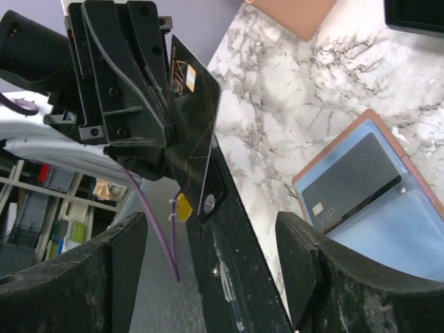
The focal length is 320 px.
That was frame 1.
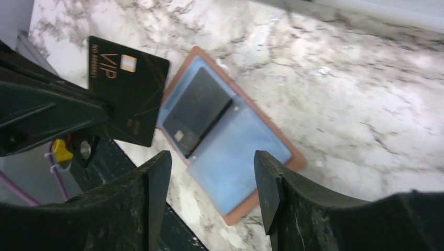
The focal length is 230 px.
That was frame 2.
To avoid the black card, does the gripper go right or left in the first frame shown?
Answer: left
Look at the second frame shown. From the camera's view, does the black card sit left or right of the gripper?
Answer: left
